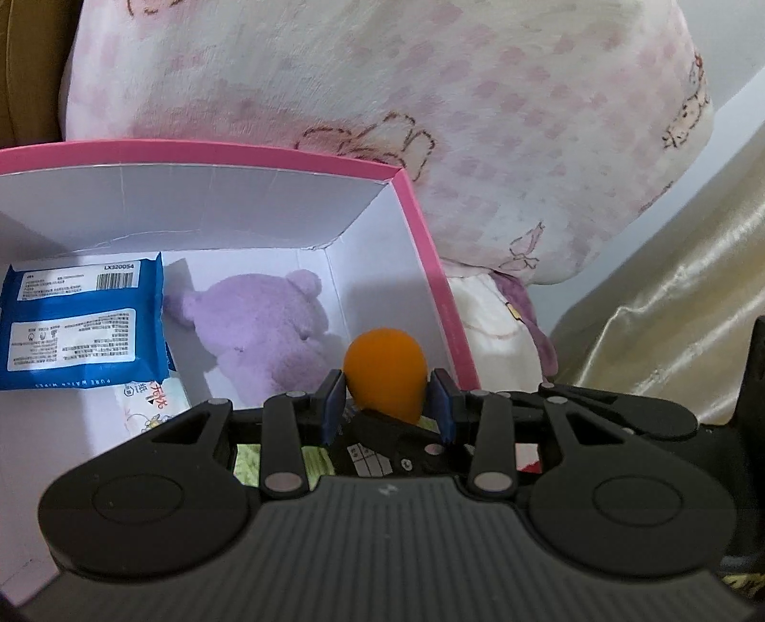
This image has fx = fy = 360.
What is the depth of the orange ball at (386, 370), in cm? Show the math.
Real size ~ 3.5 cm
Endpoints: (377, 410), (397, 329)
Apparent size = sqrt((397 - 377)**2 + (410 - 329)**2) = 83 px
Depth = focal length * real size / apparent size = 360 * 3.5 / 83 = 15.2 cm
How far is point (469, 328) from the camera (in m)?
0.351
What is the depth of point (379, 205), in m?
0.236
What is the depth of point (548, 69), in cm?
18.3
